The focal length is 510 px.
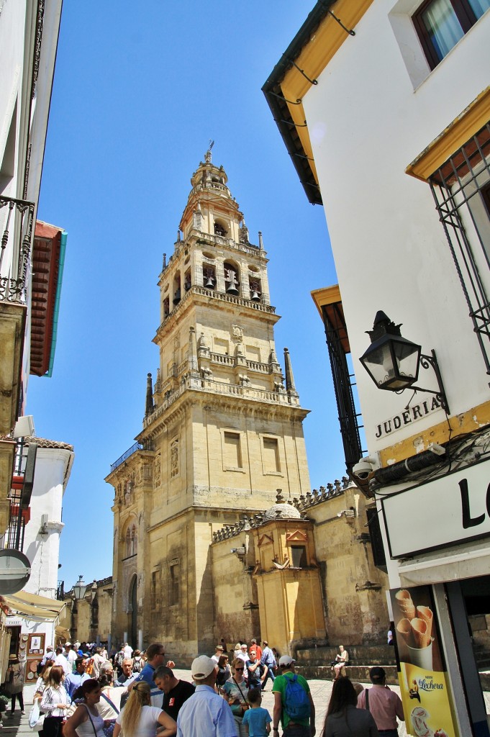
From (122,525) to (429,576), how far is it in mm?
29423

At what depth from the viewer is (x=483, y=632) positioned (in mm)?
11625

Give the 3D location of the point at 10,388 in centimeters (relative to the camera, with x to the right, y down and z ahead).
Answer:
(-196, 17, 431)

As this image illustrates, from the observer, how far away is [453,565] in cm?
407

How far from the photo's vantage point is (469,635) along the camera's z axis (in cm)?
429

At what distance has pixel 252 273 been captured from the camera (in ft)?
111

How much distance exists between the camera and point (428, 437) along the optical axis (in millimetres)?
4770

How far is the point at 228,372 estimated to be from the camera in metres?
28.4

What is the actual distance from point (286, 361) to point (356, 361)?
2465 cm

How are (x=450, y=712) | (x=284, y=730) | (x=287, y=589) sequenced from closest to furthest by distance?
(x=450, y=712) < (x=284, y=730) < (x=287, y=589)

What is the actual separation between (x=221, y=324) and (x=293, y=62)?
73.9ft

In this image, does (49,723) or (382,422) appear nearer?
(382,422)

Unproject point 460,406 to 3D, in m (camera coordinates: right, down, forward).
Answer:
(1.87, 0.33, 4.48)

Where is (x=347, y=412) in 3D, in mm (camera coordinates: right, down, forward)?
(1468, 625, 7395)

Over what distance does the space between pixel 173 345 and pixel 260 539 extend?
1584cm

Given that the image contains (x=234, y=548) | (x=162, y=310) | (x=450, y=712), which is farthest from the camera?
(x=162, y=310)

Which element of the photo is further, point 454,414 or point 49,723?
point 49,723

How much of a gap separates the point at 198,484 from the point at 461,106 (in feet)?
69.0

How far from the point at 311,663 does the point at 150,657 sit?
38.3ft

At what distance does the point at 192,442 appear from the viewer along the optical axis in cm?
2467

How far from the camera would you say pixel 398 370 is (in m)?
4.65

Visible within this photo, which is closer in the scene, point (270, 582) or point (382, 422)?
point (382, 422)

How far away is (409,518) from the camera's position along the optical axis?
4637 mm
